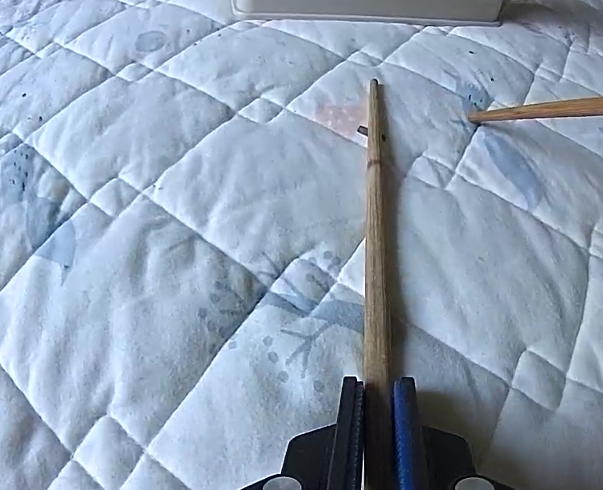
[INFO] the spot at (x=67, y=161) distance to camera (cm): 19
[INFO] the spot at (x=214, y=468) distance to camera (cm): 11
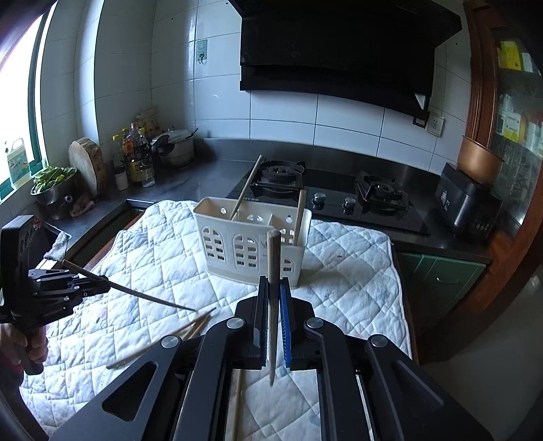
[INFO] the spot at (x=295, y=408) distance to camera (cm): 21
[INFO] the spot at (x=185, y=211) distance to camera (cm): 59
